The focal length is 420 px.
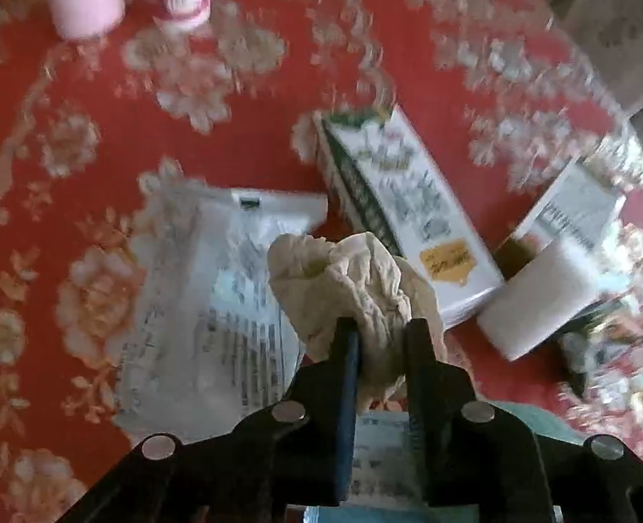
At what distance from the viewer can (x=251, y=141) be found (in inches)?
9.71

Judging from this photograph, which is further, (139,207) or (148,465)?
(139,207)

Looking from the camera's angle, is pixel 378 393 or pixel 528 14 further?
pixel 528 14

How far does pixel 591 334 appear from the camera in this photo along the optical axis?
0.611ft

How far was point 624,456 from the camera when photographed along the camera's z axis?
0.192 ft

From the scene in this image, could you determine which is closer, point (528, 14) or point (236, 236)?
point (236, 236)

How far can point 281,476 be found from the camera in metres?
0.070

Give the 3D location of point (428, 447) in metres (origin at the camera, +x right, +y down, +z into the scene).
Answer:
(0.019, 0.036, 0.074)

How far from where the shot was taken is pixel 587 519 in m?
0.055

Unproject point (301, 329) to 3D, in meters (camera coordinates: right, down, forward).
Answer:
(-0.007, 0.022, 0.136)

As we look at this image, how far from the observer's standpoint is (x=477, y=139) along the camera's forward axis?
0.275 metres

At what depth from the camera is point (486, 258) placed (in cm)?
18.7

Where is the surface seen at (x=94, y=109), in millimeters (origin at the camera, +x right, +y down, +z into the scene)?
(-157, -97, 244)

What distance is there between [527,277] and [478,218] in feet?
0.253

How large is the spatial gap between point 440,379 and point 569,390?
158 millimetres

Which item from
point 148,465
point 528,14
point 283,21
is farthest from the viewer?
point 528,14

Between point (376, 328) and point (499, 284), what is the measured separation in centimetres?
9.3

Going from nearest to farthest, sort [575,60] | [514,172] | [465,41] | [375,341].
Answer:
[375,341]
[514,172]
[465,41]
[575,60]

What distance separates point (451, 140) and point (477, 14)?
0.701ft

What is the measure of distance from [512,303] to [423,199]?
2.55 inches

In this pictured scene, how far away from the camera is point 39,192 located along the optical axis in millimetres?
212

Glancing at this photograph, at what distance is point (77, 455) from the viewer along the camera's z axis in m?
0.158

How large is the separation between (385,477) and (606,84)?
3.048 ft
